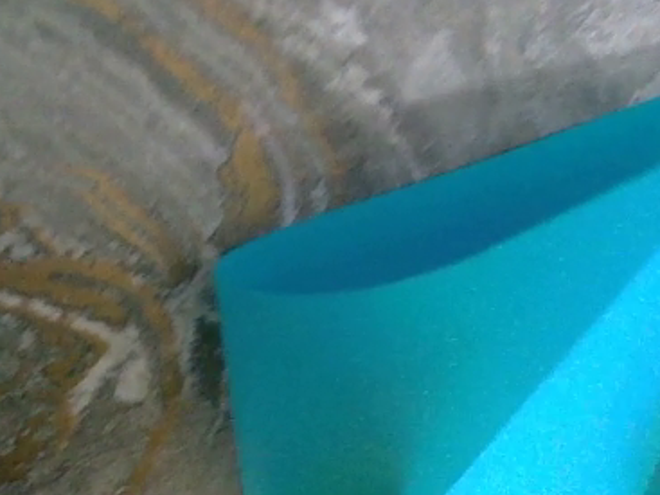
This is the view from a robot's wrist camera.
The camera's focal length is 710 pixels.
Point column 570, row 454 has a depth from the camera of 4.6 inches.
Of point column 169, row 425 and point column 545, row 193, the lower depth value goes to point column 169, row 425.
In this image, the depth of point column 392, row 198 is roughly 3.3 inches.
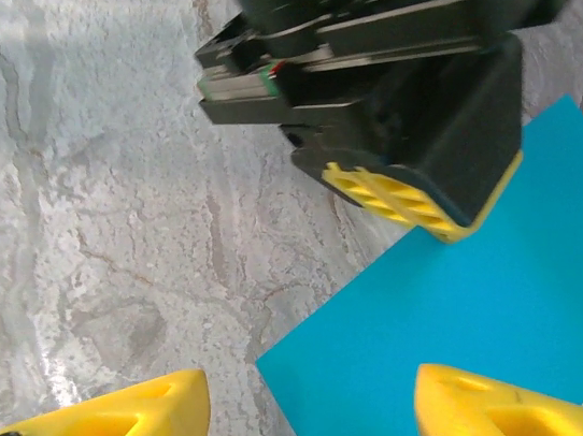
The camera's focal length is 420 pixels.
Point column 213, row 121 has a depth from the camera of 5.6 inches.
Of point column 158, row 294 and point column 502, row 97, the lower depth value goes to point column 502, row 97.
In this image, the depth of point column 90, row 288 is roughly 7.2 inches.
